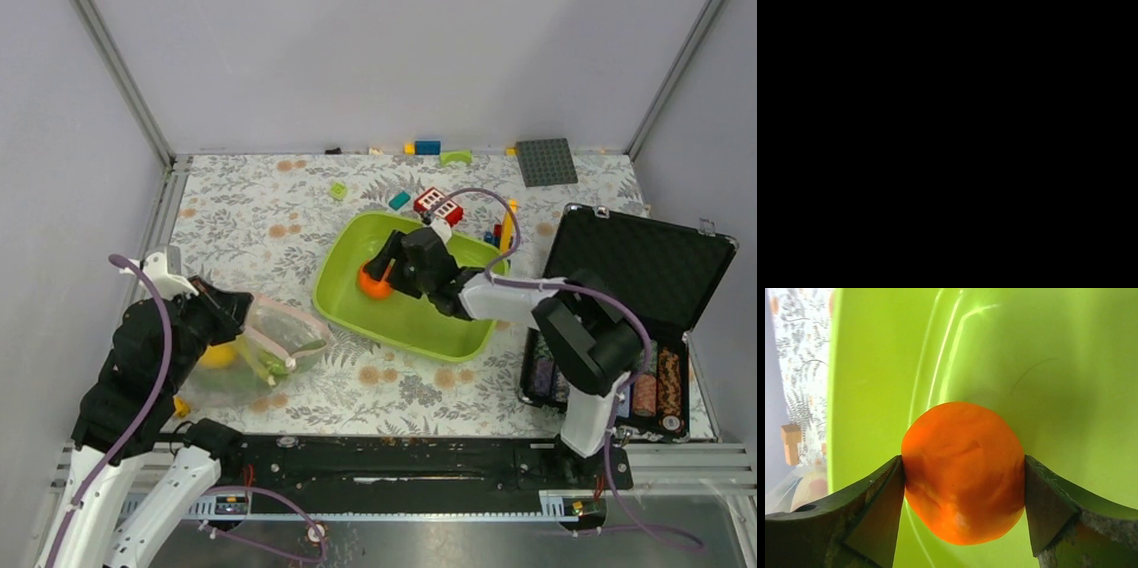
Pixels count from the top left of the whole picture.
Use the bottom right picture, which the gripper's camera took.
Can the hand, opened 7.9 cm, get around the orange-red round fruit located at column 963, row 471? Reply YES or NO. YES.
